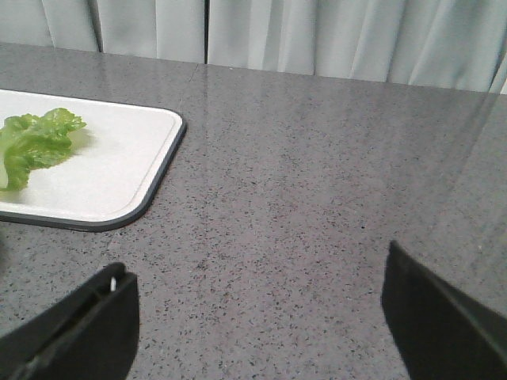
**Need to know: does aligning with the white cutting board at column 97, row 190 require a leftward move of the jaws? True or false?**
True

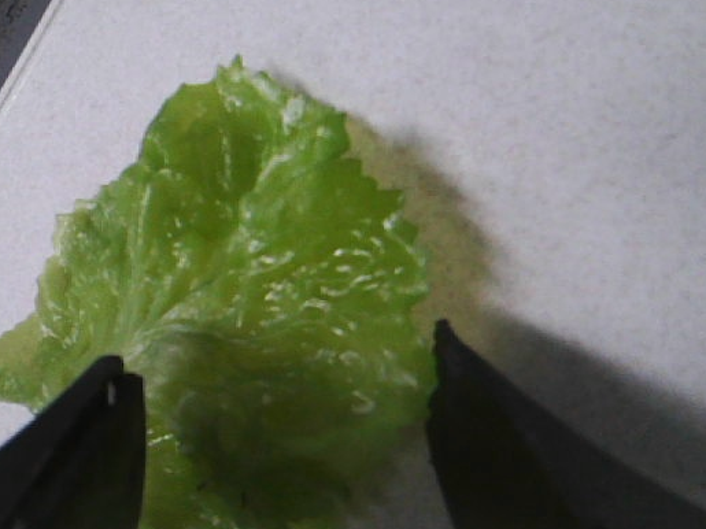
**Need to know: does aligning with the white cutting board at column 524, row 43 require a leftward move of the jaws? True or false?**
False

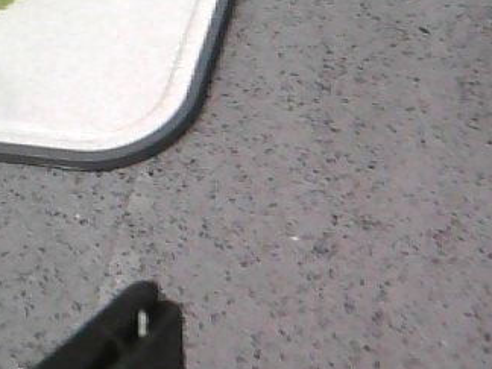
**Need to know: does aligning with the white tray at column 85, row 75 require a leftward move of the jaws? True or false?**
True

